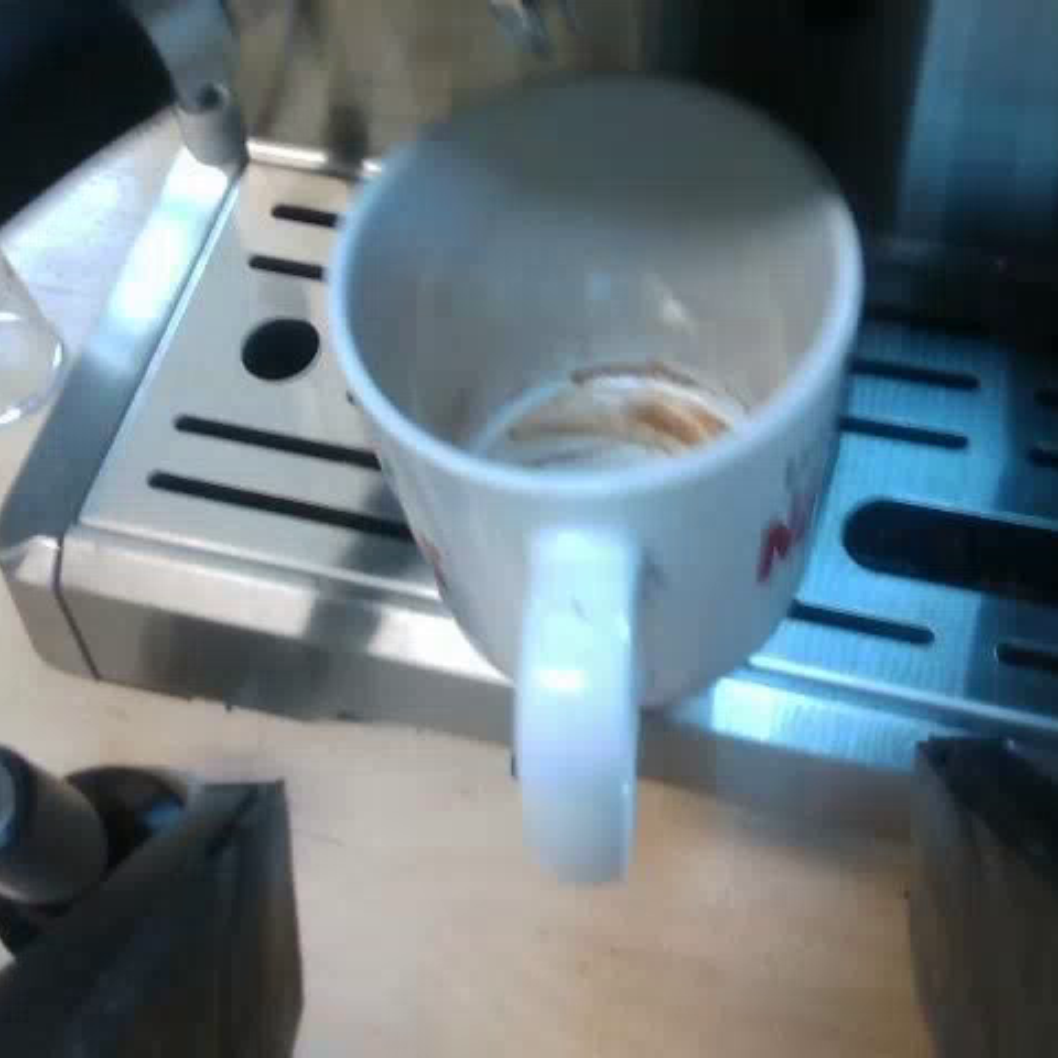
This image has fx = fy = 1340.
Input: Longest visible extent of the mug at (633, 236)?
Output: around 115 mm
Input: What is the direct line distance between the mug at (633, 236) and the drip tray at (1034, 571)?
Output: around 110 mm
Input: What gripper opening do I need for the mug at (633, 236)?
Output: around 76 mm
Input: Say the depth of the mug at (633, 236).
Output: around 250 mm
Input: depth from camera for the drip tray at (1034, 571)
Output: around 282 mm
